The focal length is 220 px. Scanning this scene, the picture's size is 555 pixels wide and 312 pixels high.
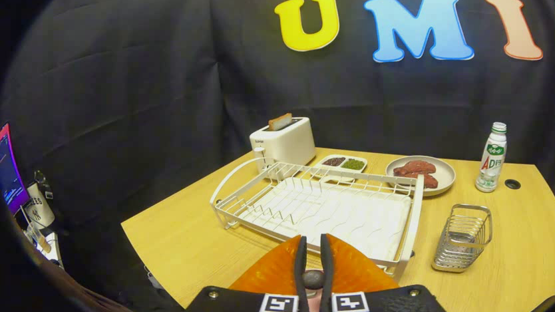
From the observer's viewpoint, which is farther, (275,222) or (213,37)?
(213,37)

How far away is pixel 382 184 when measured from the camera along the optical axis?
0.51m

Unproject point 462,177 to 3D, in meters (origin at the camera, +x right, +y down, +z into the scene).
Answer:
(0.519, 0.078, 0.452)

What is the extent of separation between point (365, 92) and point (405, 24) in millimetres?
322

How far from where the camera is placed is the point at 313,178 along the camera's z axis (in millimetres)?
633

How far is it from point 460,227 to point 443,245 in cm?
7.7

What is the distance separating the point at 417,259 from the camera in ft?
0.88

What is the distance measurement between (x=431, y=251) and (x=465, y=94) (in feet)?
1.83

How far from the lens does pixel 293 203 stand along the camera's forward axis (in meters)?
0.52

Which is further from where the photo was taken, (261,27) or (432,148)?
(261,27)

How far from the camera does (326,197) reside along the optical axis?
1.697ft

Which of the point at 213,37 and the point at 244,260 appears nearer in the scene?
the point at 244,260

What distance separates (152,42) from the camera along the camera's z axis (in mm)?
712

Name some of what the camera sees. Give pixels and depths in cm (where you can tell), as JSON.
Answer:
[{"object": "white toaster", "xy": [283, 142], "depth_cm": 62.2}, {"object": "wooden table", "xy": [521, 255]}, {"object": "spoon", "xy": [313, 279]}, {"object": "orange plate", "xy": [275, 274], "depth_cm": 9.1}, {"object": "bottle", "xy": [492, 157], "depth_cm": 31.8}, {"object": "wire basket", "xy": [462, 237]}]

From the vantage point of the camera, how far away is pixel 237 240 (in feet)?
1.43

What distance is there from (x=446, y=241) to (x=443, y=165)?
38.4 cm

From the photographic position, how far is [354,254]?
0.10 m

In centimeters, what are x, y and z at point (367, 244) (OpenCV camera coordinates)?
(15.5, 18.7, 34.1)
